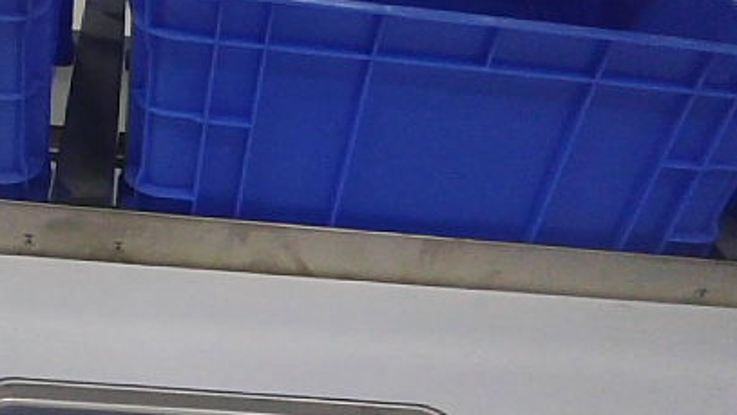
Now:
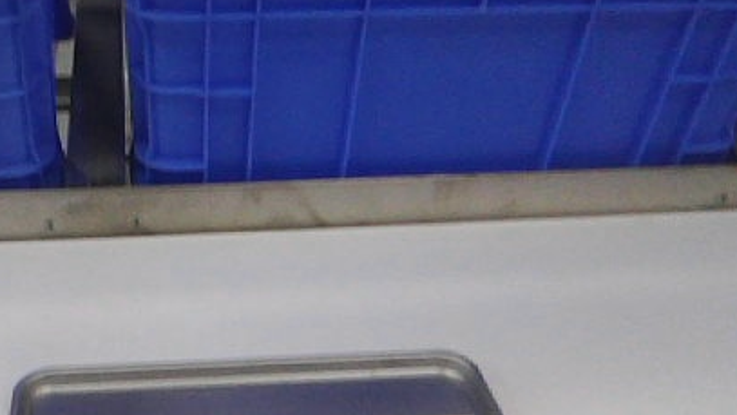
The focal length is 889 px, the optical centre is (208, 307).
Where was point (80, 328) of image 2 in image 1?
[49, 343]
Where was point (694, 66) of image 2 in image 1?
[688, 155]
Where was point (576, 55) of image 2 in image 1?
[576, 130]
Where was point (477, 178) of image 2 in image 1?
[465, 242]
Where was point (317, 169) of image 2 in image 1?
[307, 214]
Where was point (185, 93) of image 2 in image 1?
[184, 119]
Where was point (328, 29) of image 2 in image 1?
[335, 73]
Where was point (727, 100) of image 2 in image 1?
[716, 194]
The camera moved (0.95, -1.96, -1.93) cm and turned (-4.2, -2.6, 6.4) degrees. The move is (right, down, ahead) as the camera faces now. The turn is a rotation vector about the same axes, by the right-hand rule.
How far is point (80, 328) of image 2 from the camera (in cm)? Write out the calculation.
Match in image 1: (49, 343)
Lens distortion: small
Without the rotation = (49, 343) rotated by (4.2, 2.6, -6.4) degrees = (92, 293)
Parallax in y = 293 - 328 = -35 px
Pixels from centre = 293 - 307 = -14 px
Depth = (focal length * move down - pixels from centre * move ahead) / parallax = (889 * (-1.96) - (-14) * (-1.93)) / (-35) = (-1742.44 - 27.02) / (-35) = -1769.46 / (-35) = 50.6 cm
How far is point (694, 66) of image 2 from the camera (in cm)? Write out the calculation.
Match in image 1: (688, 155)
Lens distortion: small
Without the rotation = (688, 155) rotated by (4.2, 2.6, -6.4) degrees = (726, 25)
Parallax in y = 25 - 66 = -41 px
Pixels from centre = 25 - 307 = -282 px
Depth = (focal length * move down - pixels from centre * move ahead) / parallax = (889 * (-1.96) - (-282) * (-1.93)) / (-41) = (-1742.44 - 544.26) / (-41) = -2286.7 / (-41) = 55.8 cm
